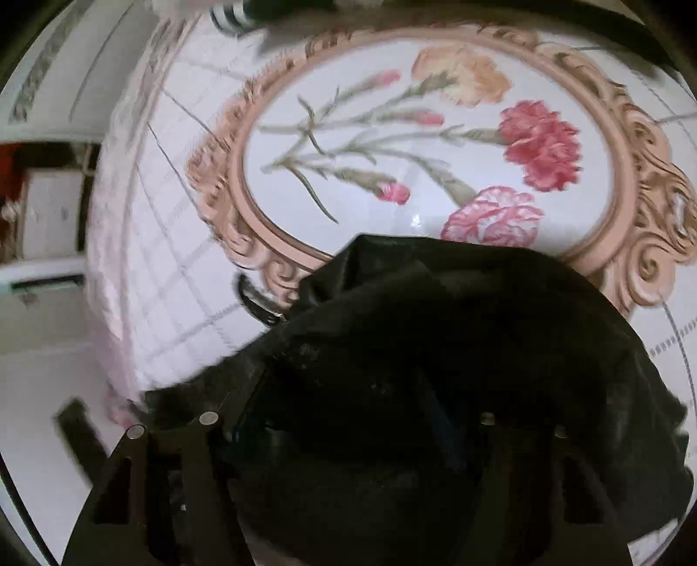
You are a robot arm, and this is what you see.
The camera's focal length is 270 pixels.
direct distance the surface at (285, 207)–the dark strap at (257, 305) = 72 mm
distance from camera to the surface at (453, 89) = 107 mm
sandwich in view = no
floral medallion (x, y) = (436, 144)
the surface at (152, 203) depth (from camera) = 267 mm
